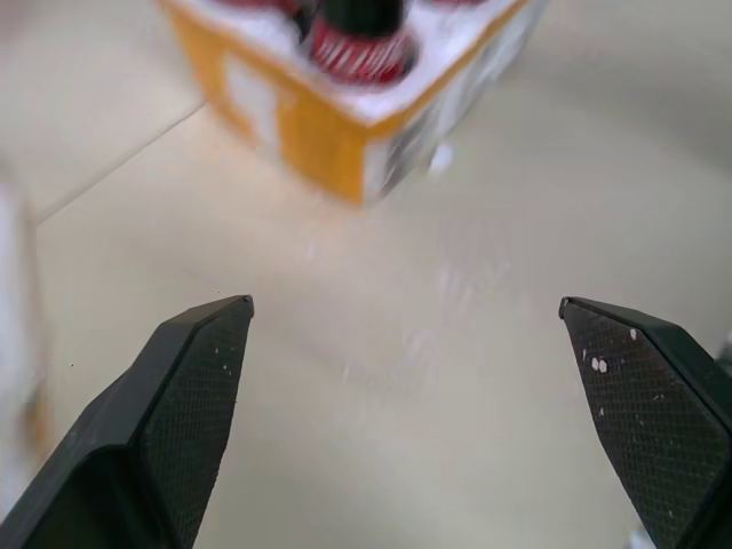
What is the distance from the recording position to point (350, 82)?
23.1 cm

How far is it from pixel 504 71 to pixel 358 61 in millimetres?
193

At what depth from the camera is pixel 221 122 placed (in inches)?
13.08

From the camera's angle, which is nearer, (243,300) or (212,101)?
(243,300)

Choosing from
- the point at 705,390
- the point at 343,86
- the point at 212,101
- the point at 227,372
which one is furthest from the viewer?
the point at 212,101

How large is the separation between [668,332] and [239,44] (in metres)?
0.246

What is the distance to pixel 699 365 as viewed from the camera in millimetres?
68

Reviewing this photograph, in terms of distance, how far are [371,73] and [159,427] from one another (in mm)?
214

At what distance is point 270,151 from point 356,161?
90mm

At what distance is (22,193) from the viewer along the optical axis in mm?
295

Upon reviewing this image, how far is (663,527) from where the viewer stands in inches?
2.69

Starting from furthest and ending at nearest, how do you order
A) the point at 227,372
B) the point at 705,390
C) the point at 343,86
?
1. the point at 343,86
2. the point at 227,372
3. the point at 705,390

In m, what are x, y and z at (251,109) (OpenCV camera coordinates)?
(-0.074, -0.108, 0.291)

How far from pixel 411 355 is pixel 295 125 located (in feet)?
0.501

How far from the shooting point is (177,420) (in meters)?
0.066

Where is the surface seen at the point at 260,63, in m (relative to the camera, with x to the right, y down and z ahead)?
(-0.057, -0.115, 0.242)

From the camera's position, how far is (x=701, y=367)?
2.65 inches

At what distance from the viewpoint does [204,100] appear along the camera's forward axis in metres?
0.341

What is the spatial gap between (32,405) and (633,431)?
279 millimetres

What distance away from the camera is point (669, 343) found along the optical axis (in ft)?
0.238

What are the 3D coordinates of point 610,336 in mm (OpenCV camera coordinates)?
(46, 12, 84)

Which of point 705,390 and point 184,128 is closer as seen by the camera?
point 705,390

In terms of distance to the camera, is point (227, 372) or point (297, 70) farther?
point (297, 70)
